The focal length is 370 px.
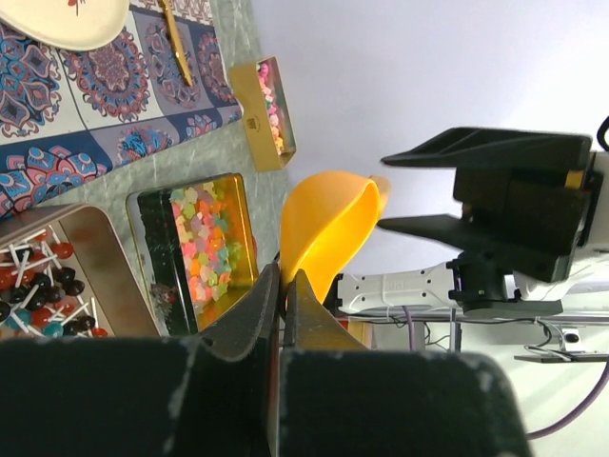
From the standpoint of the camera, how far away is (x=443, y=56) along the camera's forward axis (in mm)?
720

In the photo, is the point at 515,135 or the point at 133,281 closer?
the point at 515,135

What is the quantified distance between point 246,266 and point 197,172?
15.4 centimetres

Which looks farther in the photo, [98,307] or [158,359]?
[98,307]

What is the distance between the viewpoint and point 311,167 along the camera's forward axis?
0.90 metres

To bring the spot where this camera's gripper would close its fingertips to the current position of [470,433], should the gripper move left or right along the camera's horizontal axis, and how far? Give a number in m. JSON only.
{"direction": "right", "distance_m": 0.019}

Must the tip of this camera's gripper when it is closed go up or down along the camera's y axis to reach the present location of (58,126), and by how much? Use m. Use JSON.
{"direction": "up", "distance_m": 0.107}

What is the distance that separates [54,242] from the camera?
0.997 feet

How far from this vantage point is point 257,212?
2.276 ft

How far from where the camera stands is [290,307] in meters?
0.10

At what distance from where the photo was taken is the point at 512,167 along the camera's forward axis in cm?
23.3

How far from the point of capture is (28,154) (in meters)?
0.29

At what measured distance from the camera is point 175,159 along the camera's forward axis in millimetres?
471

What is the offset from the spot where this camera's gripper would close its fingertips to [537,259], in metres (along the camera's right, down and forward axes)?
(0.158, 0.001, 0.091)

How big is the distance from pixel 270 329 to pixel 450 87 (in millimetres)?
786

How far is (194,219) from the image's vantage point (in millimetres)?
485

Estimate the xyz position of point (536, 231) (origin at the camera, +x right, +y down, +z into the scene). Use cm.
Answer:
(15.4, 0.1, 24.4)

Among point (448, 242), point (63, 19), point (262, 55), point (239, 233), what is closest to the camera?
point (448, 242)

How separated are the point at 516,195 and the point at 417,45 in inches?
23.13

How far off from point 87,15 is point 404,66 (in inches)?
23.12

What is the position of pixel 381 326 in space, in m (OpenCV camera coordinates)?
(0.196, 0.240, 0.937)

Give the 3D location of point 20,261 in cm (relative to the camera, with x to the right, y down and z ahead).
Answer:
(-20.6, 2.2, 26.9)

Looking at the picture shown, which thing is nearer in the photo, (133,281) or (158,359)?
(158,359)

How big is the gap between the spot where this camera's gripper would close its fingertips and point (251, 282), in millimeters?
421

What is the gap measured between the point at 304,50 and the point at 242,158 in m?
0.31

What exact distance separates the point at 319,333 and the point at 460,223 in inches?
9.07

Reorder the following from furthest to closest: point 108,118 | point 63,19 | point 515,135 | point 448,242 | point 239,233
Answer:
1. point 239,233
2. point 108,118
3. point 63,19
4. point 448,242
5. point 515,135
